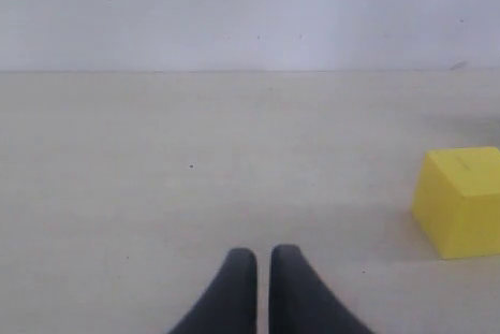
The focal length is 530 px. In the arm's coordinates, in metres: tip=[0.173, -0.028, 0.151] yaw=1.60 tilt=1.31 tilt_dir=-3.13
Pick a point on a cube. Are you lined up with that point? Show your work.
Cube: at (474, 199)
Spot straight below the gripper: below the image
Error right in the image ≈ 0.151 m
Error up in the image ≈ 0.204 m
Image right, in the arm's axes = (cos(yaw), sin(yaw)) = (cos(1.60), sin(1.60)) = (-0.029, 1.000)
Image up, in the arm's axes = (-sin(yaw), cos(yaw)) = (-1.000, -0.029)
Move = error right × image right + error up × image up = 0.151 × (-0.029, 1.000) + 0.204 × (-1.000, -0.029) = (-0.208, 0.145) m
Goal = tip + move = (0.173, -0.028) + (-0.208, 0.145) = (-0.035, 0.117) m
Length of the move = √((-0.208)² + 0.145²) = 0.254 m
Lined up (within 0.02 m)? 0.254 ≥ 0.02, so no
